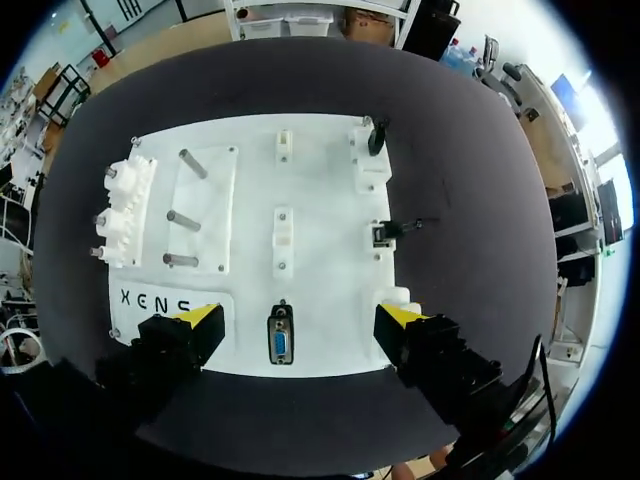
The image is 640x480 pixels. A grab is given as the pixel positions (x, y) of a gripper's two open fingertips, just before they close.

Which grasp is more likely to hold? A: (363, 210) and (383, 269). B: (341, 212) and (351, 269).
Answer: A

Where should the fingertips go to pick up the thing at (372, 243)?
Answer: [[352, 239], [402, 238]]

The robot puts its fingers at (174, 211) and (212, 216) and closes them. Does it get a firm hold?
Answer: Yes

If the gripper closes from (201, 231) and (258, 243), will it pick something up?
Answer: No

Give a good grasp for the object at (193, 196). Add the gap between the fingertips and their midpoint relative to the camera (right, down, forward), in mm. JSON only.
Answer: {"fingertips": [[155, 221], [231, 226]], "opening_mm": 75, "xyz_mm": [-96, -8, 152]}

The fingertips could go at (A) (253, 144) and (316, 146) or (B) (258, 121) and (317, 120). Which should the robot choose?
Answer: A

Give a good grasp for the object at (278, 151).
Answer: [[266, 144], [303, 144]]

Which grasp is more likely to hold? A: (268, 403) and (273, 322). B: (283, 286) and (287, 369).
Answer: B

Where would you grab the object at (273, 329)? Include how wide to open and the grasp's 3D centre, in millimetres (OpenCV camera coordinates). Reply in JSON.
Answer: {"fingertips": [[258, 331], [310, 328]], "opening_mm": 39, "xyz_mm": [-18, 71, 144]}

